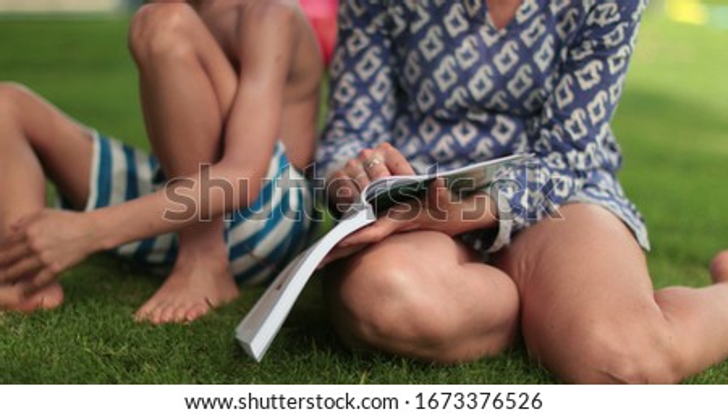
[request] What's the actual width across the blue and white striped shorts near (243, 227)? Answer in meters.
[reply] 0.27
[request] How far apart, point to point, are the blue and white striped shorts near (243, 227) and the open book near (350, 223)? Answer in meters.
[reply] 0.34
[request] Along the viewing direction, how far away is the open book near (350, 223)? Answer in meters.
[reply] 1.51
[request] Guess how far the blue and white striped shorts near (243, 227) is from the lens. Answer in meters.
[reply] 1.83
